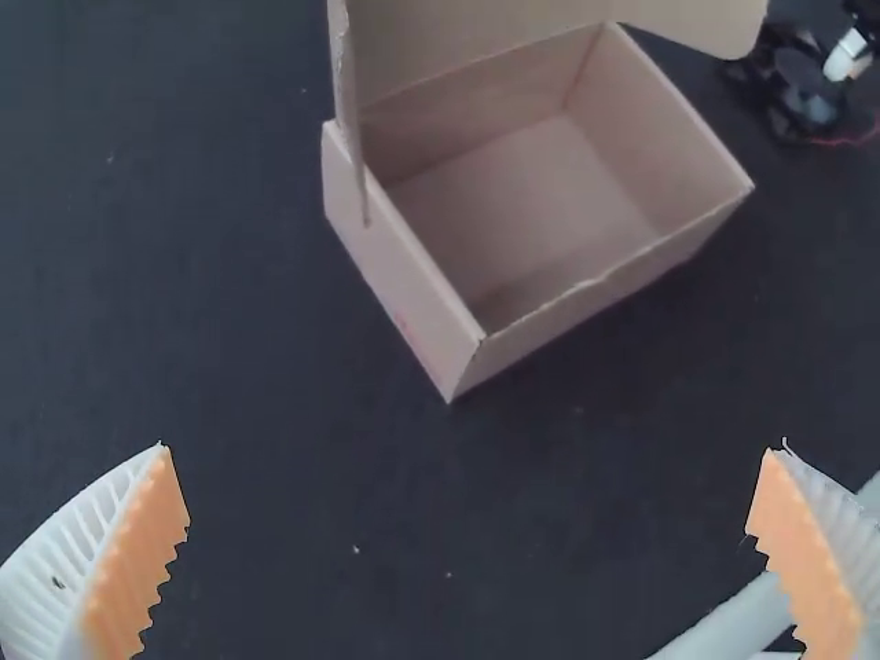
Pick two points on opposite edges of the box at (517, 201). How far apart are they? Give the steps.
Real size ~ 21.6 cm
Edge pixels: (323, 201), (743, 201)
Size in pixels = 743 - 323 = 420 px
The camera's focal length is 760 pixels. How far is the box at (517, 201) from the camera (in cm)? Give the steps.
Depth = focal length * real size / size in pixels = 760 * 21.6 / 420 = 39.1 cm
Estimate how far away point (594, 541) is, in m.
0.372
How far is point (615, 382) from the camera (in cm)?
40.4
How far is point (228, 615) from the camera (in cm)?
32.7
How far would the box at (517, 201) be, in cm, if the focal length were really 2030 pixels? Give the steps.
Depth = focal length * real size / size in pixels = 2030 * 21.6 / 420 = 104.4 cm
